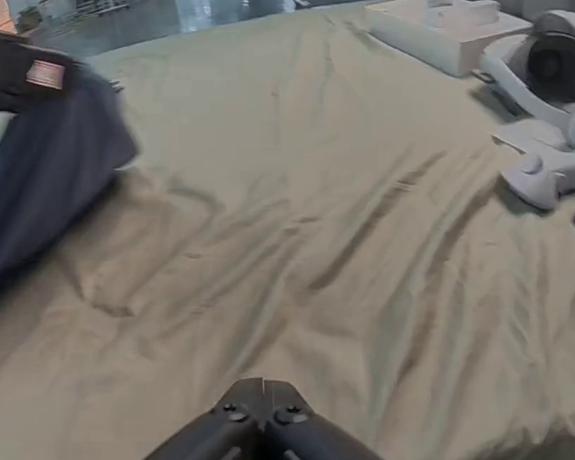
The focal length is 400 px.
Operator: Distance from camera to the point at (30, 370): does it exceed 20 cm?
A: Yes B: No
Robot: A: Yes
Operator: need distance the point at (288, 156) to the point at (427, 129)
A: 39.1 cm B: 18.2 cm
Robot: B: 18.2 cm
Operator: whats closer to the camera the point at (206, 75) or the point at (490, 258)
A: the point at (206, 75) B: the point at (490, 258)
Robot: B: the point at (490, 258)
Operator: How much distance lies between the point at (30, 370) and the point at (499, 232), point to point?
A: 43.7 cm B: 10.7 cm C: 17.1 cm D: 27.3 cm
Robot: A: 43.7 cm
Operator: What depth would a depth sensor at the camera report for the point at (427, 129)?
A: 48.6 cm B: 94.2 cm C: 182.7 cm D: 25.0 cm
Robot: A: 48.6 cm
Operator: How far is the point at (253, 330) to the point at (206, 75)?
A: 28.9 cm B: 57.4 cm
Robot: B: 57.4 cm
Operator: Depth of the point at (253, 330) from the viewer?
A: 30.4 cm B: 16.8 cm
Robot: A: 30.4 cm
